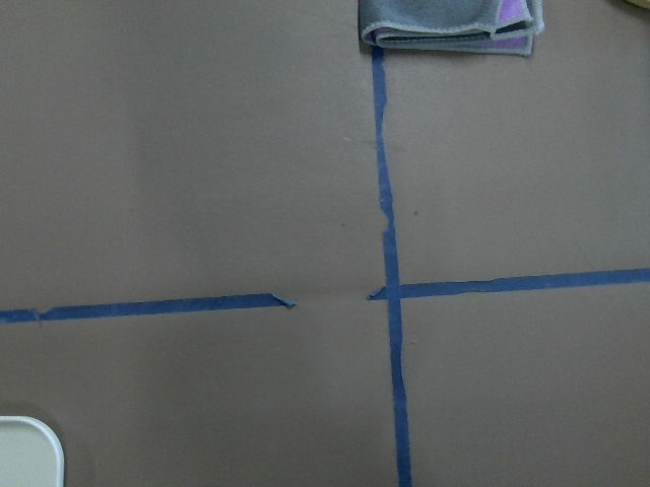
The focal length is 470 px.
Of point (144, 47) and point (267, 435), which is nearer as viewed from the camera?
point (267, 435)

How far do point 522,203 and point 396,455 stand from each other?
0.674 feet

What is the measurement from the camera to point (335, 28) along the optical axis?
367 mm

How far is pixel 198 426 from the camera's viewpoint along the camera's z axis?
34.4 cm

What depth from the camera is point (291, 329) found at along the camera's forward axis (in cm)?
34.8

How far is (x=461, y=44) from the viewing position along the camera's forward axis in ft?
1.161

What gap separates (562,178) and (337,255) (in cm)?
17.7

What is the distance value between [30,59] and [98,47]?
5.6 cm

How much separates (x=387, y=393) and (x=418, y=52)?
0.259m

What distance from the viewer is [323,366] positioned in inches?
13.55

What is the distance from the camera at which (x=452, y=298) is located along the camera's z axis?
1.132 ft

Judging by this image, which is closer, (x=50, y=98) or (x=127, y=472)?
(x=127, y=472)

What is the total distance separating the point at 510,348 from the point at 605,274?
0.089 m

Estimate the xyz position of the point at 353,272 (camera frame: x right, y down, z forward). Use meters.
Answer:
(0.021, 0.023, 0.349)

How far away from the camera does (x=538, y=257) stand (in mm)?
345

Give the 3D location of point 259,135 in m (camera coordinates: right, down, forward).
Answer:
(-0.051, -0.082, 0.362)

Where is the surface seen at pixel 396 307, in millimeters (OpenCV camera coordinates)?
(52, 49, 346)

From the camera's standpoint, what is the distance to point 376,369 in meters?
0.343

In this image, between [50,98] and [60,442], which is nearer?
[60,442]

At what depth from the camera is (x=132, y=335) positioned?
352 mm

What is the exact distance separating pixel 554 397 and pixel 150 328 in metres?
0.299
